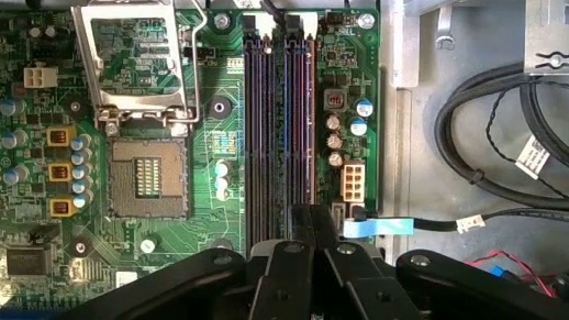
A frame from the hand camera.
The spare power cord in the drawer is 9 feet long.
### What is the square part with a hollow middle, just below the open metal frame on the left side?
A processor socket

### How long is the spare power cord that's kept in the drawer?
9 feet

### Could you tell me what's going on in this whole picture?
A black gripper reaches in from the bottom edge over a green circuit board inside a metal computer case. Long upright slots run down the board near the middle, with an open metal frame to their left. Black cables with paper tags lie on the grey metal to the right.

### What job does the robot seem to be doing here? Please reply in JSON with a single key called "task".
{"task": "working on the inside of a computer, perhaps installing or removing a memory stick"}

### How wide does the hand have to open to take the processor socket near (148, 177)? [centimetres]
4.0 cm, roughly.

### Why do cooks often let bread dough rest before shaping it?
Resting relaxes the gluten, so the dough stretches more easily without springing back.

